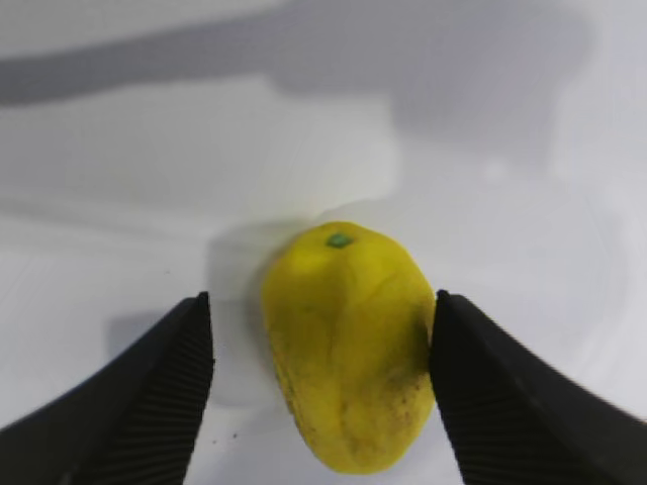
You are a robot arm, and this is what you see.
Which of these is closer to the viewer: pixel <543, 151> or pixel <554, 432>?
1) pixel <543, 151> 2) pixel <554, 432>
2) pixel <554, 432>
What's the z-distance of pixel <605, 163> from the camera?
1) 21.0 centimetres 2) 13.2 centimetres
1) 21.0 centimetres
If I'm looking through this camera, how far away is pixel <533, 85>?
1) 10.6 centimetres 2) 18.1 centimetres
2) 18.1 centimetres
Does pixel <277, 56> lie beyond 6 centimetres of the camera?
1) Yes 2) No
1) Yes
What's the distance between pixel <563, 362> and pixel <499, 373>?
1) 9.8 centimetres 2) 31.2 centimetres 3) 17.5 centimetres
3) 17.5 centimetres
